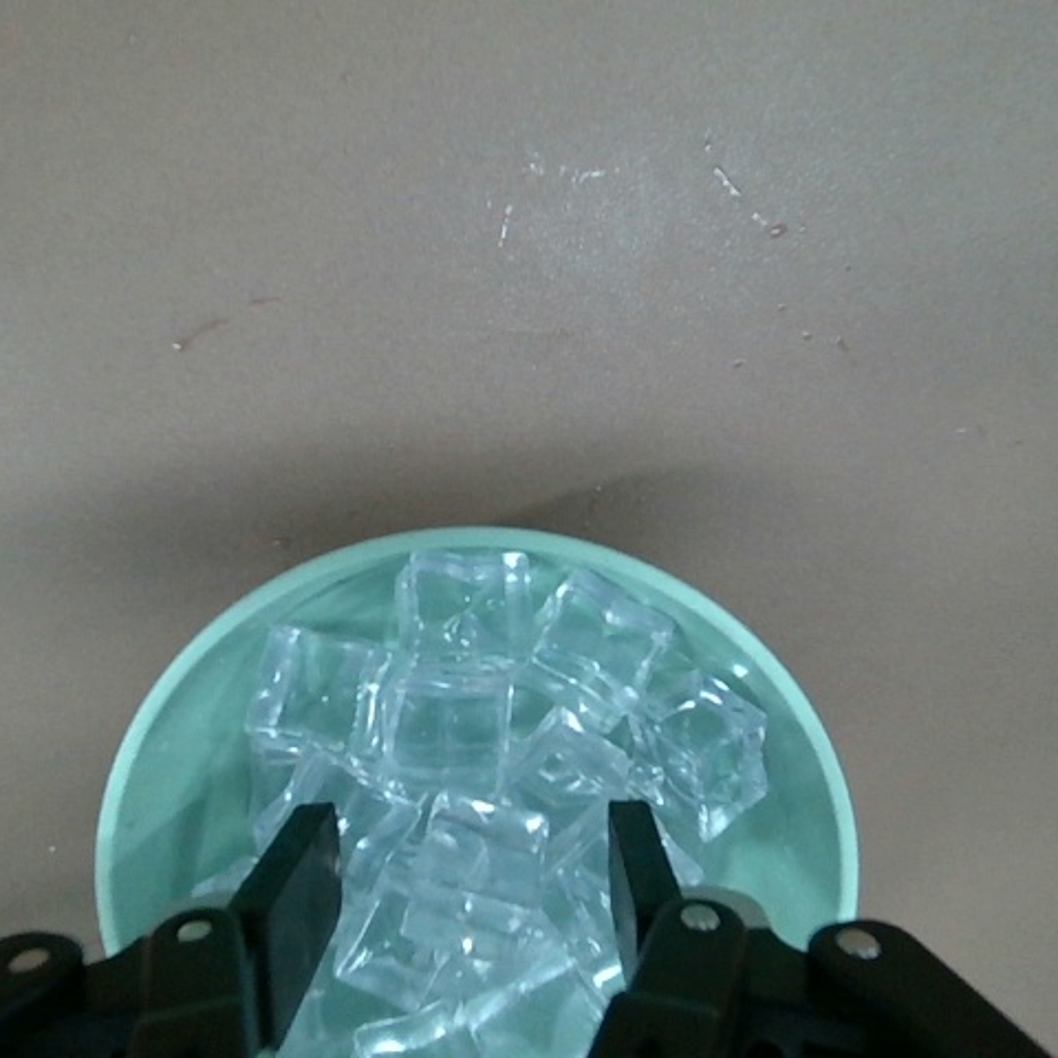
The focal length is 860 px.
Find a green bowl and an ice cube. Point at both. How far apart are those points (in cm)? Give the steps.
Green bowl: at (173, 825), depth ≈ 16.1 cm
Ice cube: at (318, 682), depth ≈ 17.3 cm
Difference across the image ≈ 3.6 cm
Depth difference = 17.3 − 16.1 = 1.2 cm
Straight-line distance = √(difference across the image² + depth difference²) = √(3.6² + 1.2²) = 3.8 cm
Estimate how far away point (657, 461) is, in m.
0.187
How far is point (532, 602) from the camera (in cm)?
17.0
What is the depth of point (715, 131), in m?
0.175
